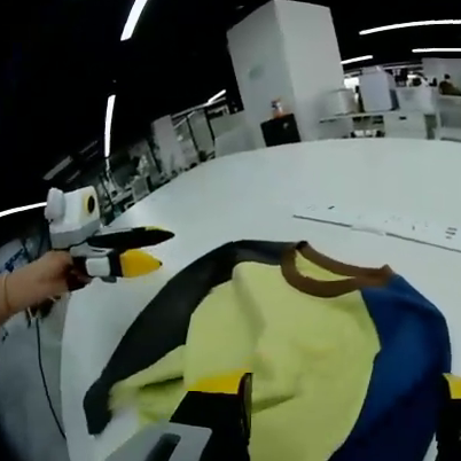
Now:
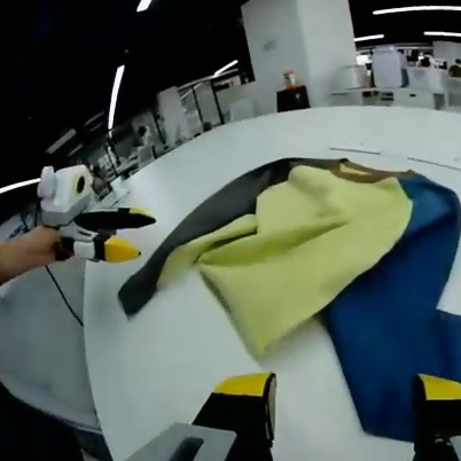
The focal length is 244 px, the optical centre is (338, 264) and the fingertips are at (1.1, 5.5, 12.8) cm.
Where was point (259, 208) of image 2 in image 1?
[190, 336]
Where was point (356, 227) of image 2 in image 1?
[304, 407]
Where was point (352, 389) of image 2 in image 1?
out of view
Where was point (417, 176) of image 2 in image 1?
[393, 280]
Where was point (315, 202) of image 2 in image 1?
[253, 342]
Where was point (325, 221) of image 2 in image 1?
[264, 390]
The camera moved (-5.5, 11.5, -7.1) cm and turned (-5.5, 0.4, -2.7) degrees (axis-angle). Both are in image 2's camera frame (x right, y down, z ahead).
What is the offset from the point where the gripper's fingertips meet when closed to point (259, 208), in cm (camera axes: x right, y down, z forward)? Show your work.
Match in image 1: (190, 336)
Lens distortion: too large to triangulate
Depth ~ 27.5 cm
Right of the camera ~ -9.4 cm
Down from the camera ~ -6.7 cm
From the fingertips = (right, down, depth) - fingertips = (-9.4, -6.7, 27.5) - (1.1, 5.5, 12.8) = (-10.5, -12.2, 14.7) cm
Is that point where the fingertips would close? no
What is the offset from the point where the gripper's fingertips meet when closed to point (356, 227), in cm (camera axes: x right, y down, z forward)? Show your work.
Match in image 1: (304, 407)
Lens distortion: too large to triangulate
Depth ~ 21.8 cm
Right of the camera = (x - centre x) * depth / focal length = (356 - 338) * 21.8 / 244 = 1.6 cm
Down from the camera = (y - centre y) * depth / focal length = (227 - 264) * 21.8 / 244 = -3.3 cm
From the fingertips = (right, down, depth) - fingertips = (1.6, -3.3, 21.8) - (1.1, 5.5, 12.8) = (0.5, -8.8, 9.0) cm
Is that point where the fingertips would close? no
